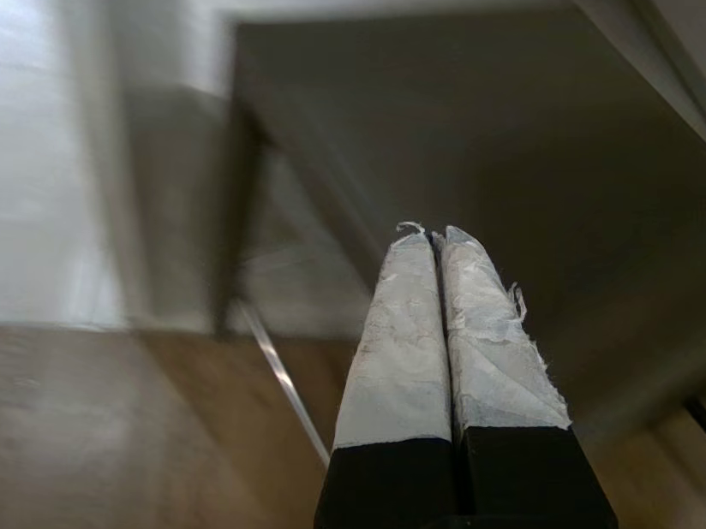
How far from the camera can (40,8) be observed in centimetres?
131.8

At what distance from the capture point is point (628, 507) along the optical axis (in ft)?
3.044

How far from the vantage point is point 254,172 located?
1.929 feet

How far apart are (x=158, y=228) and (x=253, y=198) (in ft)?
1.123

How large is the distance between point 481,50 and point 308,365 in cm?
58.0

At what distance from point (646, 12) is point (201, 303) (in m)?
1.917

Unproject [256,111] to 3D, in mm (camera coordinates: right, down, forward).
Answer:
(-84, -133, 497)

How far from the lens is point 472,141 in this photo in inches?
18.39

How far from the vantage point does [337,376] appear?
0.947 metres

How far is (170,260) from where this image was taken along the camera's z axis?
39.52 inches

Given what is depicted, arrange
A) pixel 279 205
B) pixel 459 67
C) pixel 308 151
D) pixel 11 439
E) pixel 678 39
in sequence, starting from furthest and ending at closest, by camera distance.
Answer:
pixel 678 39 > pixel 279 205 > pixel 11 439 > pixel 459 67 > pixel 308 151

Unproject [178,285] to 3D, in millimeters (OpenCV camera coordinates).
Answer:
(-299, 37, 978)

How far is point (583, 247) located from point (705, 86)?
64.45 inches

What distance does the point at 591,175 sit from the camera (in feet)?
1.575

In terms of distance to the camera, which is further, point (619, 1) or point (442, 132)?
point (619, 1)

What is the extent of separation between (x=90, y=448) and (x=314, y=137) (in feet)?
2.007

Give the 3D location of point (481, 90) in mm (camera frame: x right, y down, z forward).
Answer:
(119, -161, 513)

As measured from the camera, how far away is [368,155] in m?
0.430

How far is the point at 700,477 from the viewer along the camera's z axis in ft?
3.250

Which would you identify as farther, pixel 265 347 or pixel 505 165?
pixel 265 347

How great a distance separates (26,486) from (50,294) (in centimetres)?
30.2

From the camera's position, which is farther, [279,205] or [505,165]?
[279,205]

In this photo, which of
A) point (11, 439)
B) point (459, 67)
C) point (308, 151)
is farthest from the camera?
point (11, 439)
